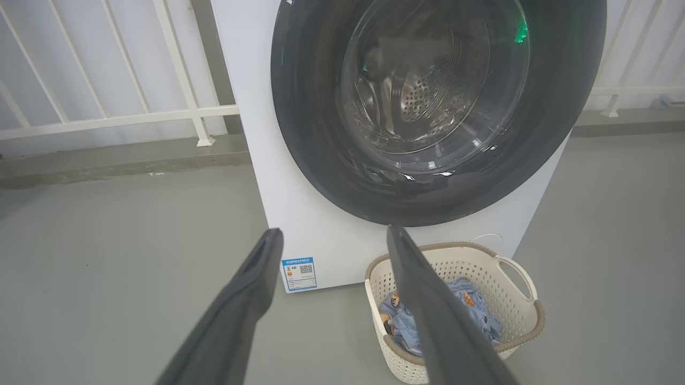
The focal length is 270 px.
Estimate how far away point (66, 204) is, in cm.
97.2
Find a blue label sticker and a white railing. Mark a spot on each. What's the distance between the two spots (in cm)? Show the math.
Blue label sticker: at (298, 268), depth ≈ 56.7 cm
White railing: at (196, 113), depth ≈ 111.0 cm
Gap in the image plane ≈ 71.1 cm
Depth gap = 111.0 - 56.7 = 54.3 cm
Distance = √(gap in the image plane² + depth gap²) = √(71.1² + 54.3²) = 89.5 cm
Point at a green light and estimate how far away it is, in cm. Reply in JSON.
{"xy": [522, 33], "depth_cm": 36.9}
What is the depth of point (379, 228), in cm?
53.7
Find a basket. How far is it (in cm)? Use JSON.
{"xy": [457, 258], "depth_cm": 58.3}
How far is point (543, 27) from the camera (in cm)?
35.3
